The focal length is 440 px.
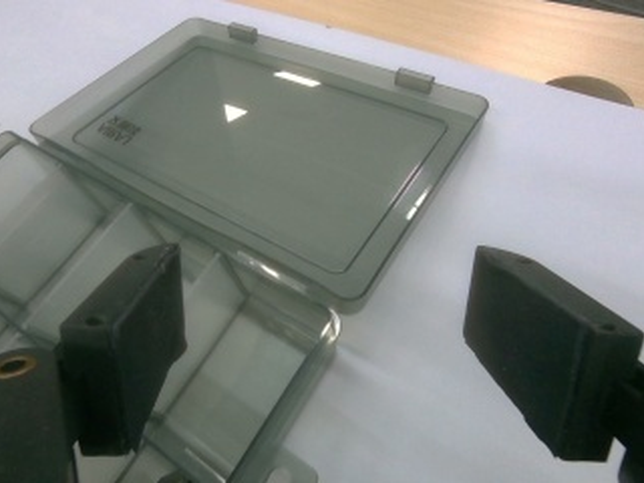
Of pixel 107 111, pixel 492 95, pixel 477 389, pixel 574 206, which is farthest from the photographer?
pixel 107 111

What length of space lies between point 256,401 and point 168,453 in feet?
0.128

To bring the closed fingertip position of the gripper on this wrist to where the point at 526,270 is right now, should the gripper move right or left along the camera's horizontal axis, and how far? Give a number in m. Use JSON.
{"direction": "right", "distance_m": 0.040}

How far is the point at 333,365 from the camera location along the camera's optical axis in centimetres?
17.8

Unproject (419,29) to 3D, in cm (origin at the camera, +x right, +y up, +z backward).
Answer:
(6.5, 14.4, -30.2)

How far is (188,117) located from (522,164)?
18.1cm

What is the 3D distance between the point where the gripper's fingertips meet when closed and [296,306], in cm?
7.8

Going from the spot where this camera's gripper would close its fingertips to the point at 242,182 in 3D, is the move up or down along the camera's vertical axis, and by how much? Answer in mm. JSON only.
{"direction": "up", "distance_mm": 37}

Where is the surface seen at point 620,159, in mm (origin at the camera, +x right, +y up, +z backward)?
(136, 37, -211)

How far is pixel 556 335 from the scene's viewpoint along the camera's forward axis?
0.246 feet

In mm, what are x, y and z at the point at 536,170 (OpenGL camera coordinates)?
(99, 33, -213)

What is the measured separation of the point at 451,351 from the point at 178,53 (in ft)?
0.813

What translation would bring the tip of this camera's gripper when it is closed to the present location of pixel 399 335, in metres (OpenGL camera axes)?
(0.032, -0.032, -0.069)

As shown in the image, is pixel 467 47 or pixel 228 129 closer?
pixel 228 129

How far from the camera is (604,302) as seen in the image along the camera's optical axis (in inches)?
7.09

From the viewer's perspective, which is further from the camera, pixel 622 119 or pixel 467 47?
pixel 467 47

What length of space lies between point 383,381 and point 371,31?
0.241 m

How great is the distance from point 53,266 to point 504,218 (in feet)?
0.710

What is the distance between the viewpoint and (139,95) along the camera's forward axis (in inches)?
10.56

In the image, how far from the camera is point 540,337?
7.9cm

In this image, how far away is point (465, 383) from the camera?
170 mm

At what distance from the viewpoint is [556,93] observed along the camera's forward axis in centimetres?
23.4

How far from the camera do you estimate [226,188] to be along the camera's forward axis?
225 millimetres

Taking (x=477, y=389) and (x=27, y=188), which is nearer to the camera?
(x=477, y=389)

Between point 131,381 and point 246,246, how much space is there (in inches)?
5.53

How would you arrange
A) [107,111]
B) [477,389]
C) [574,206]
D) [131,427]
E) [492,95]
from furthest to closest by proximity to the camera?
[107,111] → [492,95] → [574,206] → [477,389] → [131,427]

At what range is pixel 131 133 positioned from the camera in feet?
0.829
